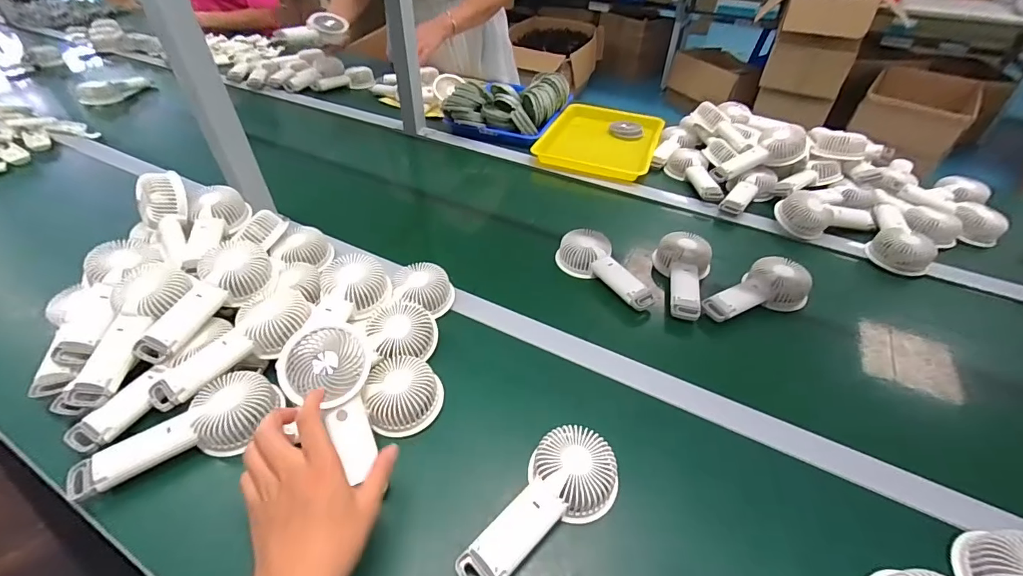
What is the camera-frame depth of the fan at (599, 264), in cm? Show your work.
Edge pixels: (557, 248), (656, 300)
True size across the line of sight ≈ 17.4 cm
Size in pixels = √((656 - 557)² + (300 - 248)²) = 112 px
Focal length ≈ 430 px
Distance = focal length · true size / size in pixels = 430 · 17.4 / 112 = 66.8 cm
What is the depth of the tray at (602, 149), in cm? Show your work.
Edge pixels: (533, 145), (649, 166)
True size across the line of sight ≈ 27.5 cm
Size in pixels = √((649 - 533)² + (166 - 145)²) = 118 px
Distance = focal length · true size / size in pixels = 430 · 27.5 / 118 = 100.2 cm
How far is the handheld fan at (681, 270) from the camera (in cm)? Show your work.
Edge pixels: (682, 231), (682, 320)
True size across the line of sight ≈ 13.7 cm
Size in pixels = 320 - 231 = 89 px
Distance = focal length · true size / size in pixels = 430 · 13.7 / 89 = 66.2 cm
